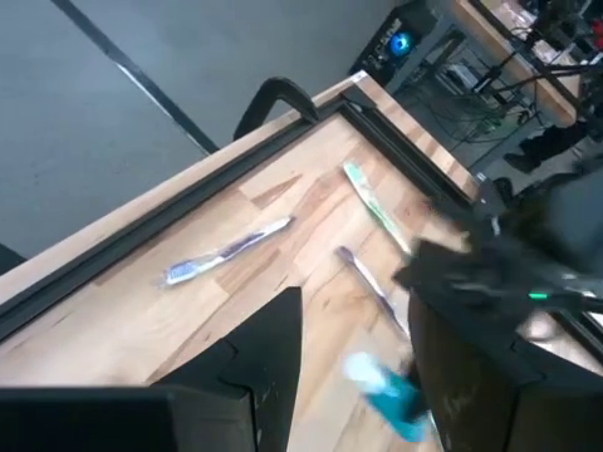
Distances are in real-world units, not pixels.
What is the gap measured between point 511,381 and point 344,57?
289.5 cm

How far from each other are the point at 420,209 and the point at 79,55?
5.115ft

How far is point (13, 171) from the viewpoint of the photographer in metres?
1.265

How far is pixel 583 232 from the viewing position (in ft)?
0.735

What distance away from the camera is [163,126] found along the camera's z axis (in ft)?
5.388

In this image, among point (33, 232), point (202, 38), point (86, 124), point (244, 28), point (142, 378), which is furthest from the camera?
point (244, 28)

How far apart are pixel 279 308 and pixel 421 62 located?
6.492 feet

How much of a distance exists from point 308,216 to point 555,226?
0.339m

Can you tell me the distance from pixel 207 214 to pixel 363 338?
231mm

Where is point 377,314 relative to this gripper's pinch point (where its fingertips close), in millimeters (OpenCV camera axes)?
(80, 92, 399)

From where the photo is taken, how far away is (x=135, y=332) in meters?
0.360

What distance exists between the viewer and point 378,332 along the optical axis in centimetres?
49.3

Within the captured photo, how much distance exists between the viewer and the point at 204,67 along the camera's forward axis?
1.951 metres

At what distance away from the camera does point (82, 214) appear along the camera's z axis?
129.7cm

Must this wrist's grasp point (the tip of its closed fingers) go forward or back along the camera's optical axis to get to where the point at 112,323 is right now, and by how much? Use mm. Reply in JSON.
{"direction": "forward", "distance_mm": 246}

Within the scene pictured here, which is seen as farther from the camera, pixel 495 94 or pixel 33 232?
pixel 495 94

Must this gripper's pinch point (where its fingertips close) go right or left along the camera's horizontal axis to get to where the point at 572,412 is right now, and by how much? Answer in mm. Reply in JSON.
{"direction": "right", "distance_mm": 16}

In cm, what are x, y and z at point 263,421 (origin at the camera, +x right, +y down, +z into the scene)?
(-0.6, 3.0, 6.3)

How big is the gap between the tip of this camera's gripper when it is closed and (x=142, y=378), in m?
0.297

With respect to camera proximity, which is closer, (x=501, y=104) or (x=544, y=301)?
(x=544, y=301)

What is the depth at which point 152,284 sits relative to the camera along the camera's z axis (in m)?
0.391

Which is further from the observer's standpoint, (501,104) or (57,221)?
(501,104)

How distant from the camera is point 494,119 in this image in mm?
2860

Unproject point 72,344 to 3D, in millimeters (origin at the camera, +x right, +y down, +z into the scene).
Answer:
(-183, 95, 332)

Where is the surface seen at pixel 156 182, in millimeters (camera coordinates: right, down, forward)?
(-514, -154, 1475)

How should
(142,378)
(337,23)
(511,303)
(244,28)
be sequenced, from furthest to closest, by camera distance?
(337,23)
(244,28)
(142,378)
(511,303)

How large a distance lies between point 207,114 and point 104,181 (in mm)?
580
